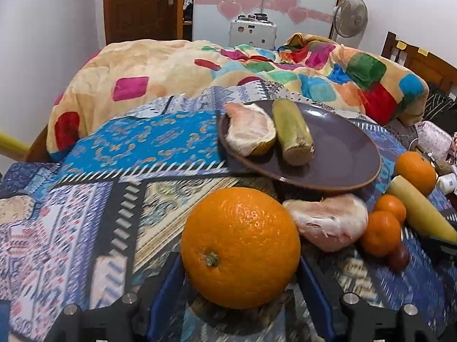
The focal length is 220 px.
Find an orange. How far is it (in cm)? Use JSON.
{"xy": [241, 246], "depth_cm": 9.3}
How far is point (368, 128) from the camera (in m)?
0.308
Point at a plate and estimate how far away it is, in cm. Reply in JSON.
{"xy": [347, 161], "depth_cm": 22.6}
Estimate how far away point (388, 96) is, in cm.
50.6
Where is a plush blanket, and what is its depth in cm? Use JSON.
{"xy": [129, 74], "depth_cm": 45.1}
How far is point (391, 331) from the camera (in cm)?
5.5
